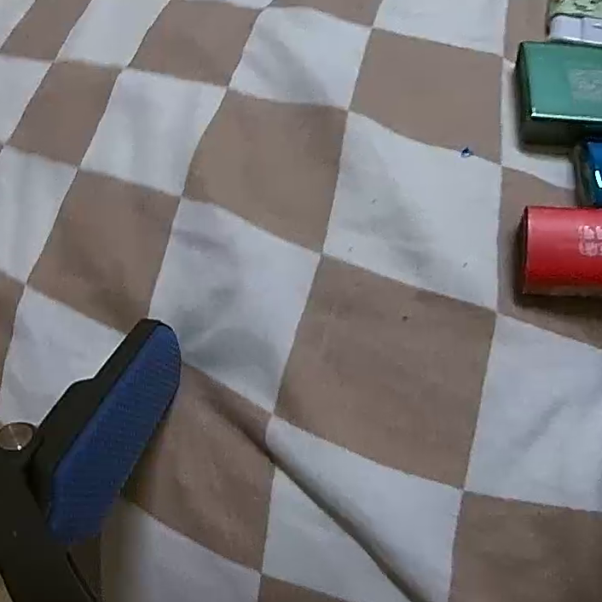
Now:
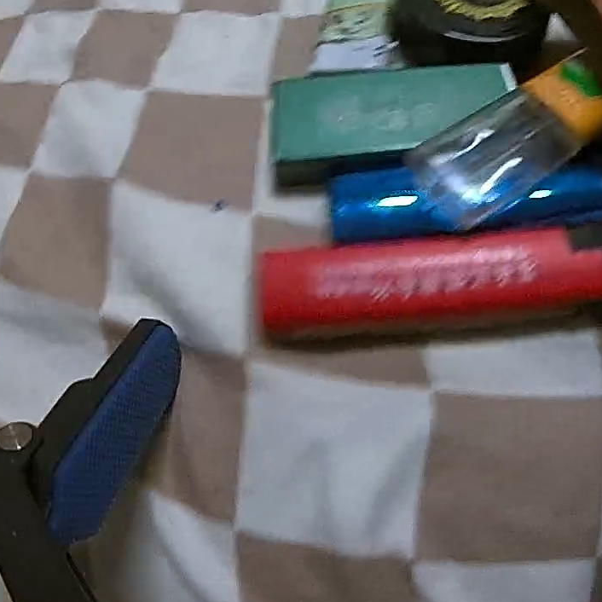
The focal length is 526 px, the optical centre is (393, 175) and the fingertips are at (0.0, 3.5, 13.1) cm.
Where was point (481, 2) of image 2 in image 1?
out of view
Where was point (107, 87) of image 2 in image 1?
[324, 18]
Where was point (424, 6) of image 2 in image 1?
out of view
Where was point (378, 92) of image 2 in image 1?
out of view
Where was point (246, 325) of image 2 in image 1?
[497, 275]
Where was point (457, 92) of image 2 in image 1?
out of view
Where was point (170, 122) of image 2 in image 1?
[401, 63]
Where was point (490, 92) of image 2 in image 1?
out of view
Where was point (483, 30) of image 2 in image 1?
out of view
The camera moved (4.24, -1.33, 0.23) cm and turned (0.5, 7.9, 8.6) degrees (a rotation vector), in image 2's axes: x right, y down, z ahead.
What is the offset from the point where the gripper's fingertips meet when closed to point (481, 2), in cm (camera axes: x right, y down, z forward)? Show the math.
In image 1: out of view, so can't triangulate
Depth by eye ≈ 14.8 cm
Right of the camera ≈ 2.6 cm
Down from the camera ≈ -5.1 cm
Offset = (right, down, depth) - fingertips = (2.6, -5.1, 14.8) - (0.0, 3.5, 13.1) = (2.6, -8.6, 1.7) cm
Between the fingers? no
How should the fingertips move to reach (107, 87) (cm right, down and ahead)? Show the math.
In image 1: (324, 18)
Lens distortion: too large to triangulate
Depth by eye ≈ 15.2 cm
Right of the camera ≈ -9.4 cm
Down from the camera ≈ -2.9 cm
Offset = (right, down, depth) - fingertips = (-9.4, -2.9, 15.2) - (0.0, 3.5, 13.1) = (-9.4, -6.4, 2.1) cm
Between the fingers? no
